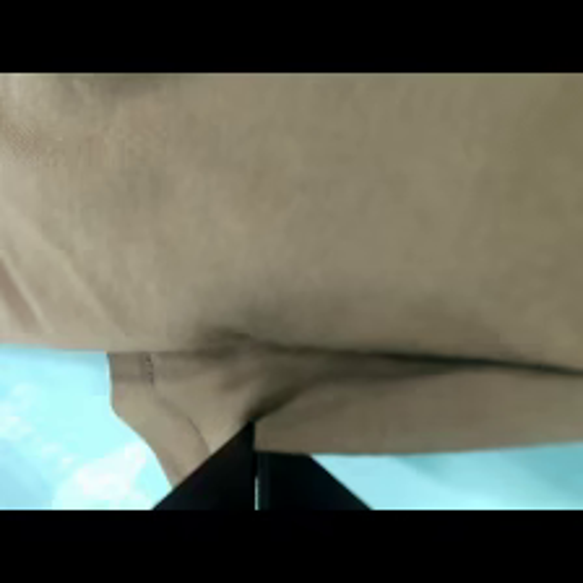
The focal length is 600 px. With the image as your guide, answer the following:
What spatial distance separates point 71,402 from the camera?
0.24 m

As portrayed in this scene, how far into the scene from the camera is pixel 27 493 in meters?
0.31

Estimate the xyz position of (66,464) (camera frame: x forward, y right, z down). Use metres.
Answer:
(0.271, -0.085, 0.064)

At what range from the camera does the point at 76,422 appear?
248 millimetres

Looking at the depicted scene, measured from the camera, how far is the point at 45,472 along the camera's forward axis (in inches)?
11.39

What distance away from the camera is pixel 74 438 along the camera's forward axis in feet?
0.84

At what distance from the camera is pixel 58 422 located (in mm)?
259

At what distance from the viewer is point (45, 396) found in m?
0.26

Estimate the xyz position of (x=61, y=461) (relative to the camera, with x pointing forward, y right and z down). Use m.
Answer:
(0.274, -0.088, 0.063)

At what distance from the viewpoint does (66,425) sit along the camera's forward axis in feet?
0.84

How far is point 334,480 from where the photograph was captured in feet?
0.47
